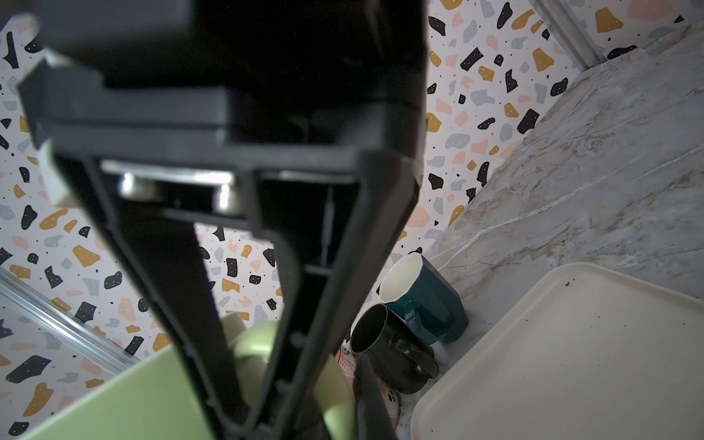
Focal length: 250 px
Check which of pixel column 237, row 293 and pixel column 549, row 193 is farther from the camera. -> Pixel column 237, row 293
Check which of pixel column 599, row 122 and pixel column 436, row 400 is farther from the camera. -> Pixel column 599, row 122
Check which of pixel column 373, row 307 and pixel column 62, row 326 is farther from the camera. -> Pixel column 62, row 326
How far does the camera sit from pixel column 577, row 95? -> Approx. 50.2 centimetres
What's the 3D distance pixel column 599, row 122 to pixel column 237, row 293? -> Approx. 77.1 centimetres
